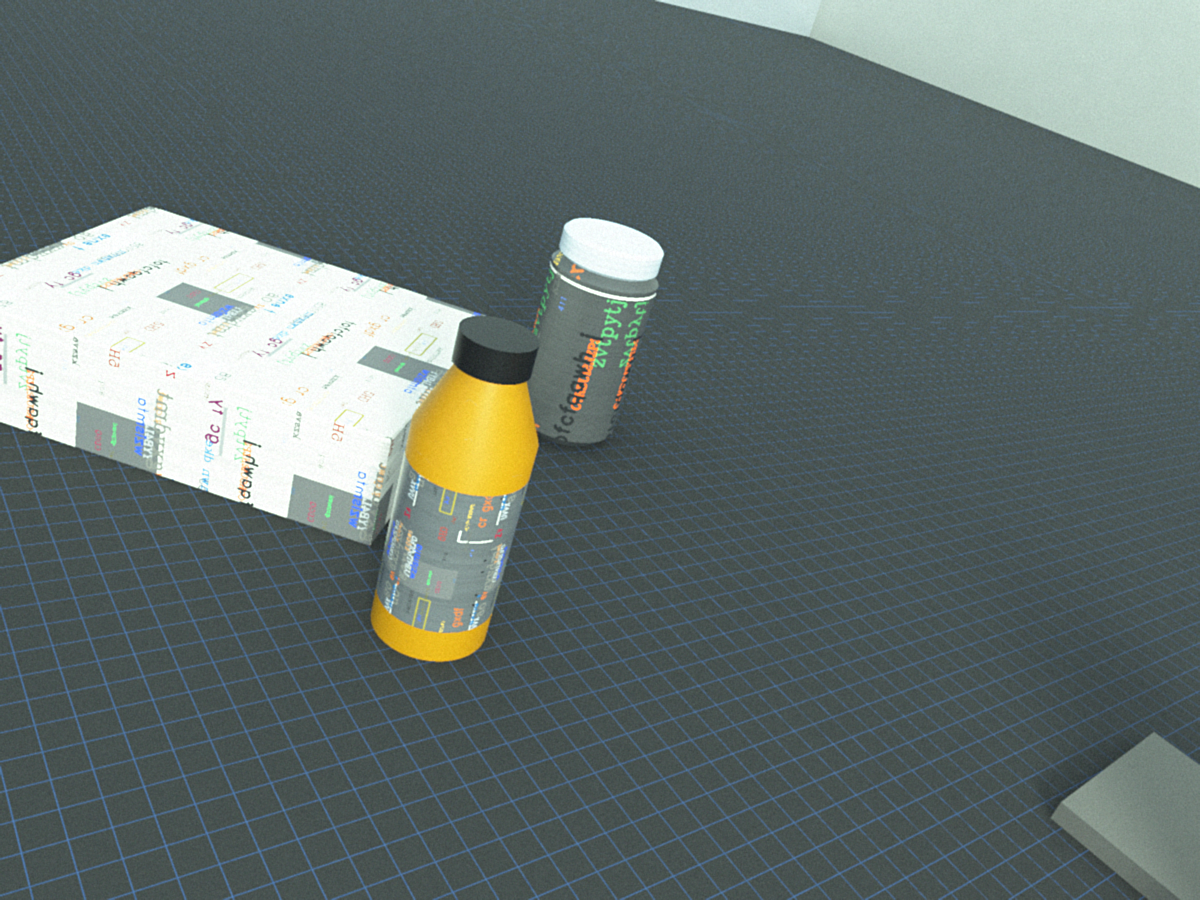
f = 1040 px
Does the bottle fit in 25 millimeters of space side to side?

No.

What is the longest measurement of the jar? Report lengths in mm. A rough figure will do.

128 millimeters.

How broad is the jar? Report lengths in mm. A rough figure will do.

59 millimeters.

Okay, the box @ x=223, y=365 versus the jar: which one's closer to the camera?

The box.

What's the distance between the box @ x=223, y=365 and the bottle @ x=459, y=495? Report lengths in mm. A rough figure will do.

153 millimeters.

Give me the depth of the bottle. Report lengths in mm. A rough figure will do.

381 millimeters.

